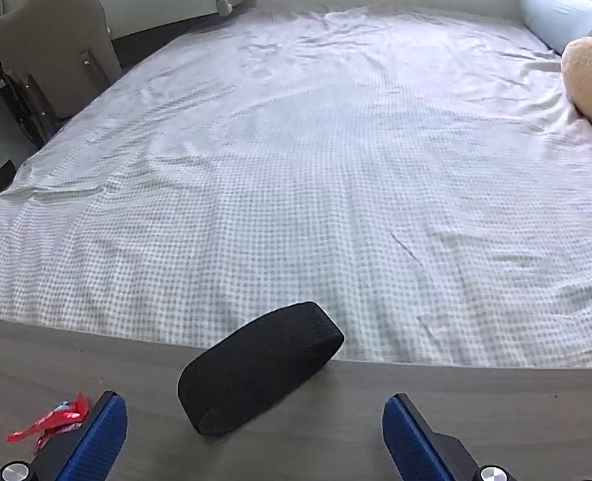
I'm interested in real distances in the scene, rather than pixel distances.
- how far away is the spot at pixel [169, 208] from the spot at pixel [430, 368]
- ~13.4 inches
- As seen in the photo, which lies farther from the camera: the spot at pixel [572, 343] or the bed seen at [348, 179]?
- the bed seen at [348, 179]
